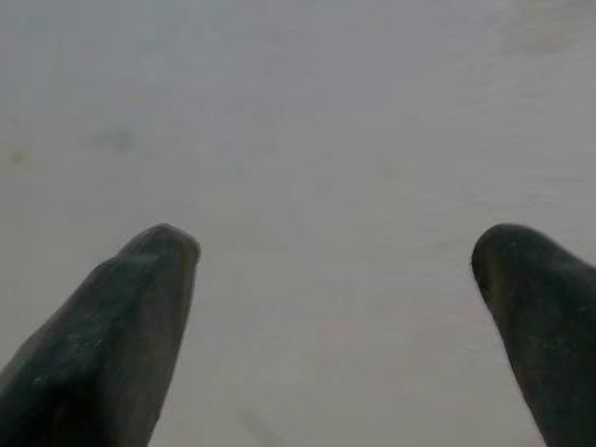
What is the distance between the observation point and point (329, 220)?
321mm

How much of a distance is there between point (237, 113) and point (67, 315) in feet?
0.746

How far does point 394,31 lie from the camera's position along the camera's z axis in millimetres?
233

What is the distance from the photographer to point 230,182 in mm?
313

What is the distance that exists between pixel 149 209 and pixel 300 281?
0.131m

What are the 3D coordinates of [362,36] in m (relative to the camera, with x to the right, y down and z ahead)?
(0.034, -0.099, 0.237)

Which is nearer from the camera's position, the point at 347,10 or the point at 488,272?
the point at 488,272

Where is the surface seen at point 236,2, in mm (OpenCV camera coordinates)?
(-32, -115, 235)

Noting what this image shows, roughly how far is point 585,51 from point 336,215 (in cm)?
17.4

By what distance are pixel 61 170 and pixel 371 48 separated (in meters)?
0.235

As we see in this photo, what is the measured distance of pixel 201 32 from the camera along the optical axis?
24.9 cm

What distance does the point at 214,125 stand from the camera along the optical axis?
0.286 m

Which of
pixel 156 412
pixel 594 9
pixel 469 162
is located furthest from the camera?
pixel 469 162

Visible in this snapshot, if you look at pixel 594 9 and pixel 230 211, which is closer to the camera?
pixel 594 9

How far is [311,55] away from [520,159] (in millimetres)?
141

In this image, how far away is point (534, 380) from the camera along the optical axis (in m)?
0.077

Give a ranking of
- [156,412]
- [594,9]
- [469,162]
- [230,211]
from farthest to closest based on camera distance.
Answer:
[230,211] > [469,162] > [594,9] > [156,412]

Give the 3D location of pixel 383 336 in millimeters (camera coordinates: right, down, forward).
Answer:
(76, 101, 394)

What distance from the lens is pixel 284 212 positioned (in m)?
0.323

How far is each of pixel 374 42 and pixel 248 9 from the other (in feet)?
0.225

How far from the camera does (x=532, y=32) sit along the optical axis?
22.3 cm

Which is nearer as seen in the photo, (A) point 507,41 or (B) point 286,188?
(A) point 507,41

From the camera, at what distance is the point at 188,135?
11.56 inches
